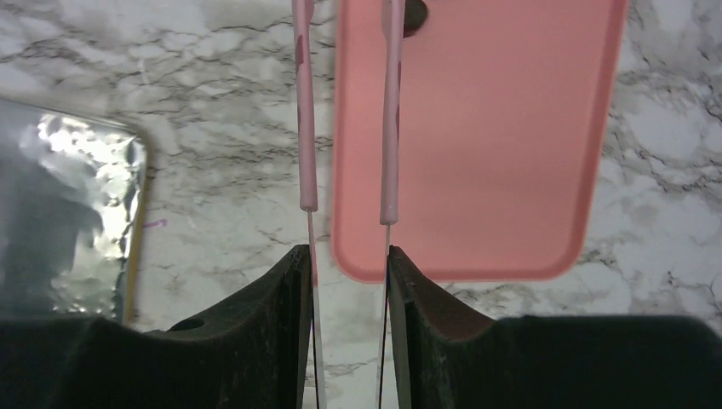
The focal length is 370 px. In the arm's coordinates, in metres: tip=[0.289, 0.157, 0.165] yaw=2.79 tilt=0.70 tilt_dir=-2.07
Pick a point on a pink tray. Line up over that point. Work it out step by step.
Pink tray: at (510, 60)
Spot straight below the gripper: (335, 197)
Error right in the image ≈ 0.140 m
Error up in the image ≈ 0.104 m
Image right, in the arm's axes = (cos(yaw), sin(yaw)) = (cos(2.79), sin(2.79)) = (-0.939, 0.344)
Image up, in the arm's axes = (-sin(yaw), cos(yaw)) = (-0.344, -0.939)
Move = error right × image right + error up × image up = 0.140 × (-0.939, 0.344) + 0.104 × (-0.344, -0.939) = (-0.167, -0.049) m
Target = tip + move = (0.289, 0.157) + (-0.167, -0.049) = (0.122, 0.108) m
Length of the move = √((-0.167)² + (-0.049)²) = 0.174 m
Lined up before moving (within 0.02 m)? 0.174 ≥ 0.02, so no
